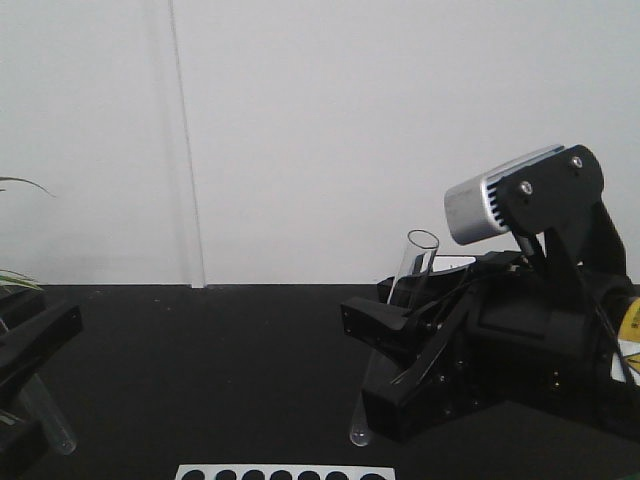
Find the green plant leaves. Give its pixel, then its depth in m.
(8, 279), 0.560 m
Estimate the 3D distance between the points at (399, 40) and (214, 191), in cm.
42.1
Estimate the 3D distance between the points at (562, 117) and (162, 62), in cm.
69.9
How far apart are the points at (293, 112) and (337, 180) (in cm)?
14.9
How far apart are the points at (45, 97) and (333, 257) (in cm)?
59.0
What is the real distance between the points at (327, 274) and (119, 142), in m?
0.47
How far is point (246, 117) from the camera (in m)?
0.86
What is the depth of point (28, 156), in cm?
89.5
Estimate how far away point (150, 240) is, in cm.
97.2
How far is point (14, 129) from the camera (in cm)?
87.2
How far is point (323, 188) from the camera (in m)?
0.93
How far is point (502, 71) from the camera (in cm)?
83.9
